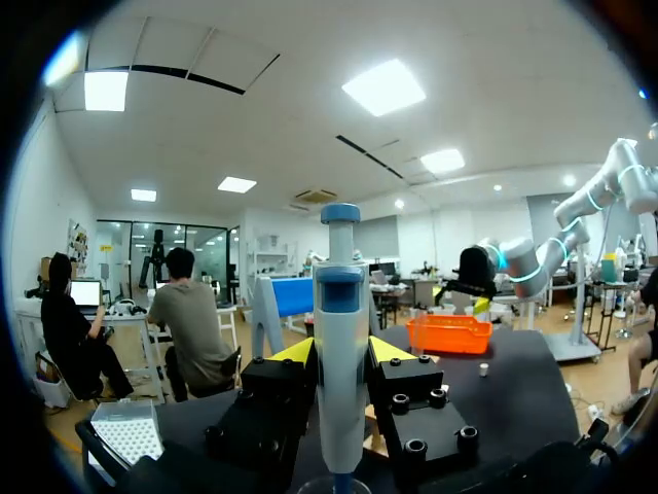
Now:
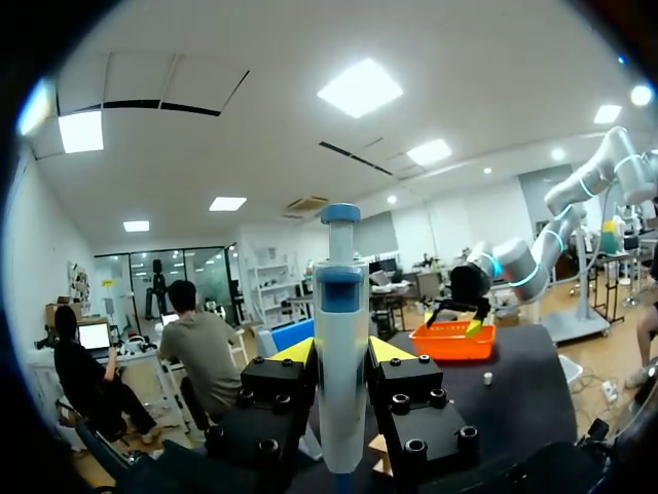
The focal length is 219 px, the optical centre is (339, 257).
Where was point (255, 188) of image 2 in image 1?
[266, 174]
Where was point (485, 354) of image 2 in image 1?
[481, 349]
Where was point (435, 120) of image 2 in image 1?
[452, 130]
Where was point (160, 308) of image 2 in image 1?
[155, 277]
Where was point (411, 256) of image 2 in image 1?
[411, 263]
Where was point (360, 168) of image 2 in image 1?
[373, 167]
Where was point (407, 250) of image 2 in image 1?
[408, 256]
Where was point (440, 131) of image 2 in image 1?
[455, 140]
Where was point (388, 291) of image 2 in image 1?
[384, 291]
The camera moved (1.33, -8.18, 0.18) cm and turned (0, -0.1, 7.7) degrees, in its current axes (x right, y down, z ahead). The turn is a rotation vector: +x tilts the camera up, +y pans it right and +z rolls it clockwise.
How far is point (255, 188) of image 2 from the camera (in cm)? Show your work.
Match in image 1: (266, 174)
Lens distortion: too large to triangulate
Depth by eye ≈ 326.6 cm
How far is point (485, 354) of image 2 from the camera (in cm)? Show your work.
Match in image 1: (481, 349)
Lens distortion: too large to triangulate
Depth by eye ≈ 51.8 cm
